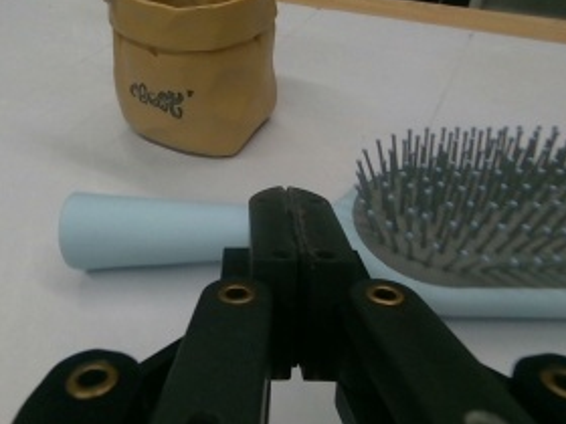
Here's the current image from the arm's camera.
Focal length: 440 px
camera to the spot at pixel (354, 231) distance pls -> about 16.0 centimeters
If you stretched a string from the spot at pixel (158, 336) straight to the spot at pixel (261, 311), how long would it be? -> about 10.1 centimeters
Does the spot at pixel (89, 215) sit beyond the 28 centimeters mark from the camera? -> no
